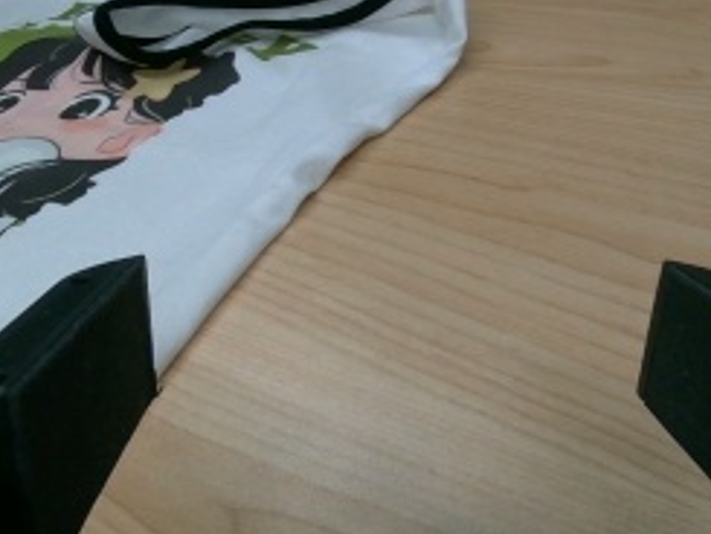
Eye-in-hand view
distance from camera to pixel (294, 216): 20 centimeters
closer: pixel (288, 401) or pixel (671, 53): pixel (288, 401)
lens-to-pixel (500, 134) distance: 22 centimeters
3D dist pixel (671, 53) to pixel (198, 297): 21 centimeters
